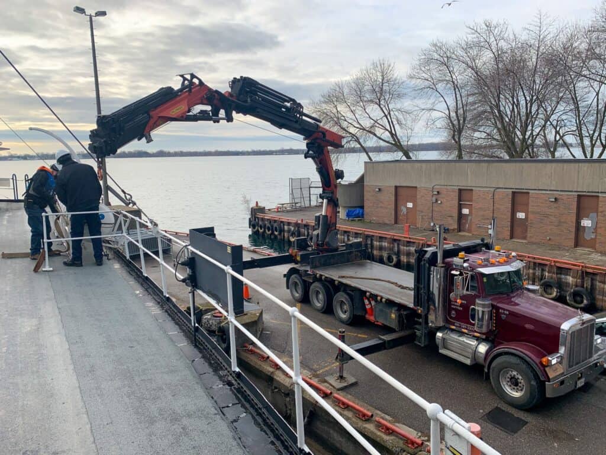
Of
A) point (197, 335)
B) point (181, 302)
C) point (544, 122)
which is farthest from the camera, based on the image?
point (544, 122)

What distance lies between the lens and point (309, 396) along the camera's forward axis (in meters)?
8.41

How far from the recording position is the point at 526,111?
114 ft

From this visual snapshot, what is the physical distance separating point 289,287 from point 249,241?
26042 mm

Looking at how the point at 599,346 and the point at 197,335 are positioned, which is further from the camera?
the point at 599,346

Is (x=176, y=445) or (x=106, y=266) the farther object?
(x=106, y=266)

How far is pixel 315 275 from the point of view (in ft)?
49.0

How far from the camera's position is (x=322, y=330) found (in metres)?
3.71

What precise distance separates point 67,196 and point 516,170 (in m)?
22.7

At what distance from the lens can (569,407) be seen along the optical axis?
29.6ft

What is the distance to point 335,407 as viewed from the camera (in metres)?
8.16

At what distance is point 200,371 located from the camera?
5.30 metres

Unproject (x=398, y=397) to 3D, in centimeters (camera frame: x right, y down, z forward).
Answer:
(182, 324, 921)

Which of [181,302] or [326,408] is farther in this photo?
[181,302]

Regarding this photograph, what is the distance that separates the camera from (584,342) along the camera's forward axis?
880 centimetres

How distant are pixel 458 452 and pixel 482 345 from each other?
760 cm

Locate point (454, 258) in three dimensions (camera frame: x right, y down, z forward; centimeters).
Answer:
(311, 64, 989)

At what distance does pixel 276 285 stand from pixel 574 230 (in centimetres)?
1506

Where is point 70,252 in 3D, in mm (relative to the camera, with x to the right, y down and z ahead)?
(-5106, 539, 10578)

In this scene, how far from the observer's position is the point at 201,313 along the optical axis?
9.11m

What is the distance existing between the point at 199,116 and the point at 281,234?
86.6 feet

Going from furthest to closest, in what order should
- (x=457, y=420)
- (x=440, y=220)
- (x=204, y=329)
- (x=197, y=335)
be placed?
(x=440, y=220) → (x=204, y=329) → (x=197, y=335) → (x=457, y=420)

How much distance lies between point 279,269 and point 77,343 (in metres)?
15.5
